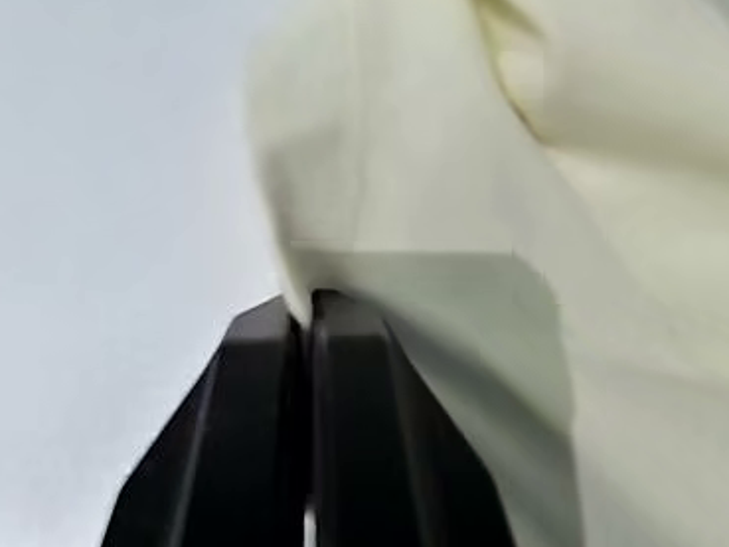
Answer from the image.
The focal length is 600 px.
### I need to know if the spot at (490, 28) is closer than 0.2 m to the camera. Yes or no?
Yes.

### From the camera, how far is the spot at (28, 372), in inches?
3.7 in.

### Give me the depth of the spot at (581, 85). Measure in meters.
0.108 m.

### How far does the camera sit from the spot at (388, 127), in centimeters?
10.5 cm.

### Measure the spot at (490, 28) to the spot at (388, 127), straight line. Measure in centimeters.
2.9 cm.

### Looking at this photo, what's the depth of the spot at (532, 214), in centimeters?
10.6 cm.

